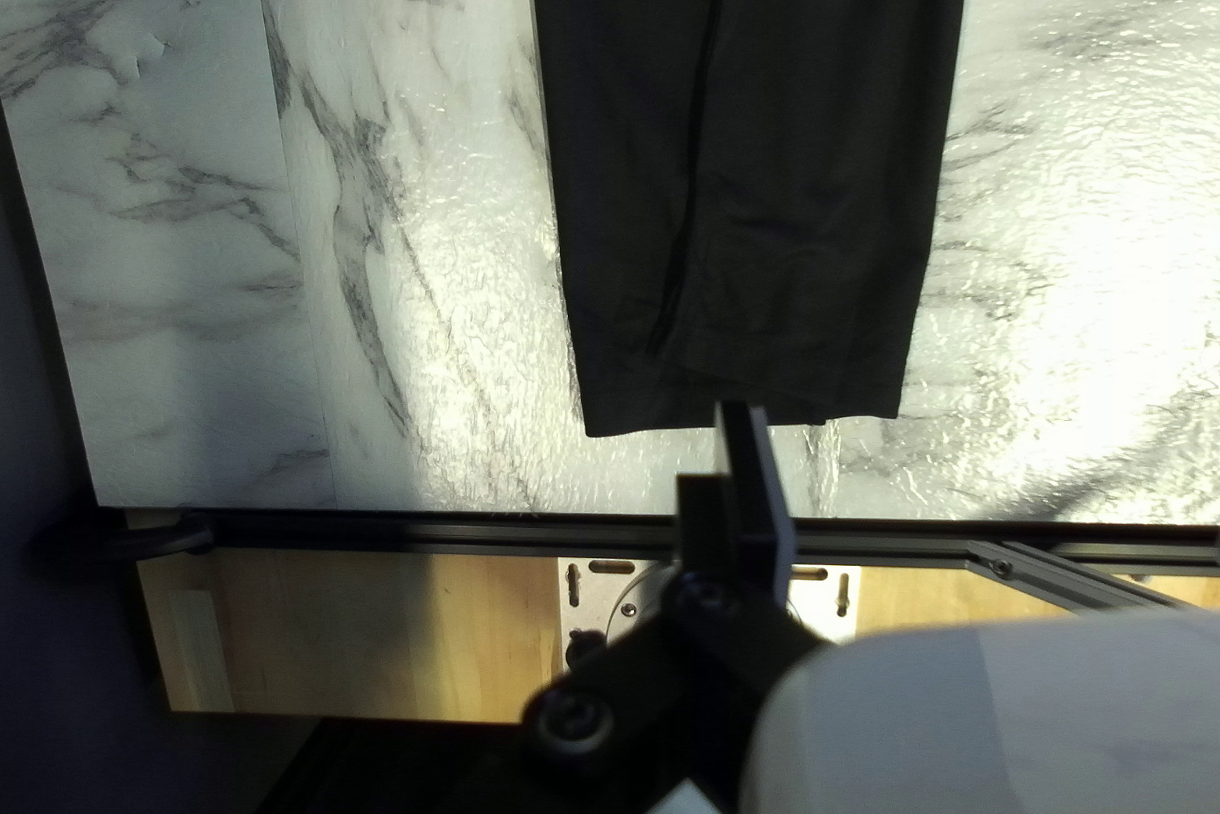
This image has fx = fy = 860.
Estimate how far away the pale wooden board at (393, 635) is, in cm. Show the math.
Real size ≈ 28.1 cm
Endpoints: (153, 628), (557, 641)
Apparent size = √((557 - 153)² + (641 - 628)²) = 404 px
Distance = focal length · real size / apparent size = 860 · 28.1 / 404 = 59.8 cm
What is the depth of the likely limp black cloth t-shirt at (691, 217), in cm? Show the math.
Real size ≈ 19.6 cm
Endpoints: (557, 217), (932, 217)
Apparent size = 932 - 557 = 375 px
Distance = focal length · real size / apparent size = 860 · 19.6 / 375 = 44.9 cm
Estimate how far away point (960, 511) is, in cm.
50.2
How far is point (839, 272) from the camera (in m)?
0.455
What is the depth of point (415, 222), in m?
0.472
